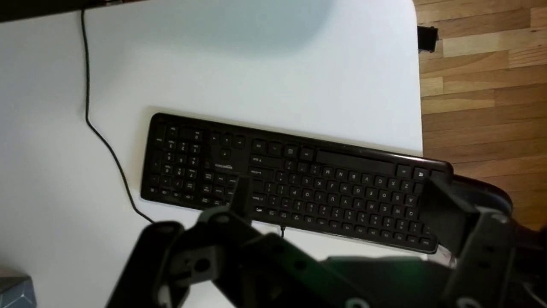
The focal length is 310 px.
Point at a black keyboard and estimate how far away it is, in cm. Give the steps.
Pixel: (335, 188)
Endpoints: (287, 225), (303, 137)
Apparent size = √((303 − 287)² + (225 − 137)²) = 89 px
Physical size ≈ 13.5 cm
Distance from the camera = focal length × physical size ÷ apparent size = 310 × 13.5 ÷ 89 = 47.0 cm
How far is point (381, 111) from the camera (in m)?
0.45
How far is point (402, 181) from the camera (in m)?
0.45
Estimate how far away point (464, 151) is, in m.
1.16
